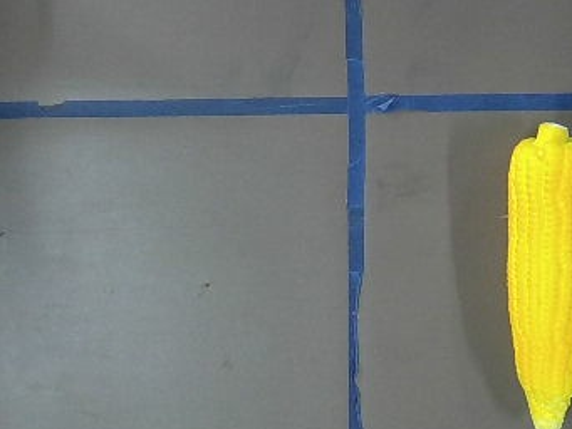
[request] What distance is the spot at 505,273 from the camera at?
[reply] 0.469 m
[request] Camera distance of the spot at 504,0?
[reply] 0.443 m
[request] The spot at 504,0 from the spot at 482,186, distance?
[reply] 0.109 m
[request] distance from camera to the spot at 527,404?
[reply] 0.480 m
